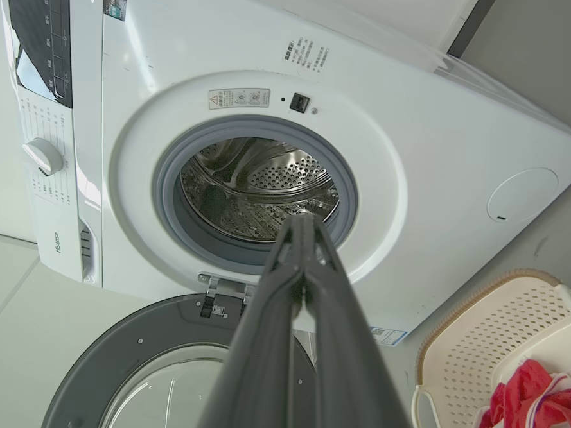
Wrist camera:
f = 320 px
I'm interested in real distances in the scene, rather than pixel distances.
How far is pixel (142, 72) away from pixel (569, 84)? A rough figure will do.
Around 72cm.
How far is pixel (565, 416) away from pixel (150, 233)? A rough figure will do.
Around 66cm.
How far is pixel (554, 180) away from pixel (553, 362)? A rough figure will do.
Around 28cm.
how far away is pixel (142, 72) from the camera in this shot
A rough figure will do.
Roughly 39cm from the viewpoint.
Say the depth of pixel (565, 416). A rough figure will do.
The depth is 35cm.
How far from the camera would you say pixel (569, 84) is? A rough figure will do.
The depth is 55cm.
